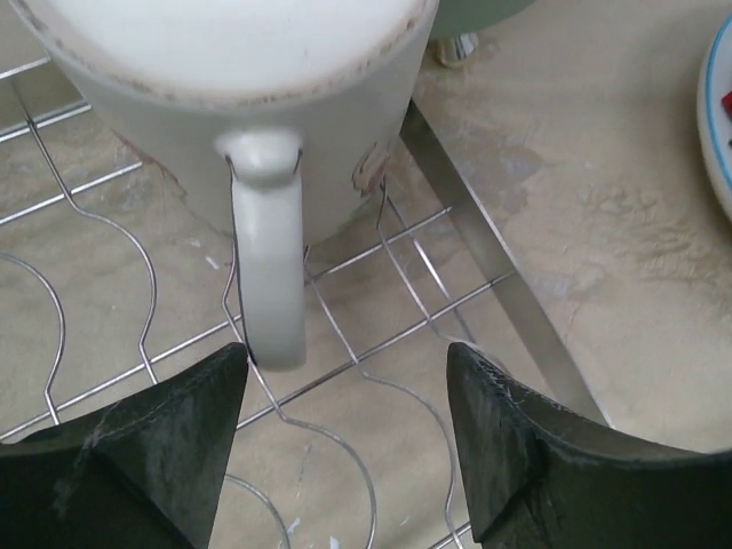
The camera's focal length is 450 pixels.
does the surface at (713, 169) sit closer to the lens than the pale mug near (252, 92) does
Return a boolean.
False
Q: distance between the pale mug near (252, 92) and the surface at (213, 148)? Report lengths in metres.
Roughly 0.019 metres
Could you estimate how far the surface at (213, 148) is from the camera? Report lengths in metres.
Roughly 0.100 metres
